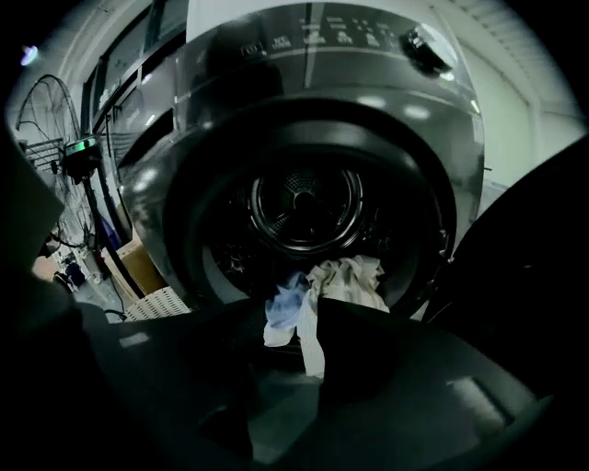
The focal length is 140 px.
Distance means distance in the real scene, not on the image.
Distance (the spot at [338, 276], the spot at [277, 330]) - 179 millimetres
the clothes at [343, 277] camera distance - 281 millimetres
